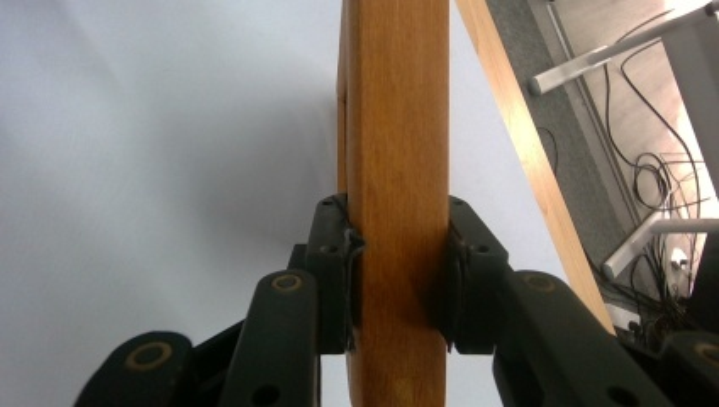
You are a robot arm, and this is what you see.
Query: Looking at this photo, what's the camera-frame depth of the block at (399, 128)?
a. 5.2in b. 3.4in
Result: b.
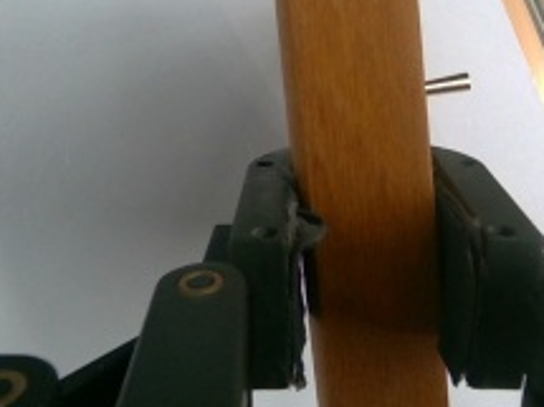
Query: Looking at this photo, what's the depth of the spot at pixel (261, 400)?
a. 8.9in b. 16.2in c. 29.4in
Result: a.
